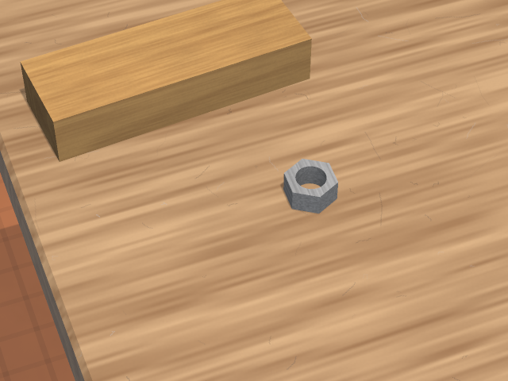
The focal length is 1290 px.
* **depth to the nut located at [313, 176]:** 437 mm
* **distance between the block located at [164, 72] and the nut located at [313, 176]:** 64 mm
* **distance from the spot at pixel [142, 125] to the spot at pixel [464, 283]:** 126 mm
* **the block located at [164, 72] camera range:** 449 mm
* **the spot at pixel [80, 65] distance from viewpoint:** 451 mm
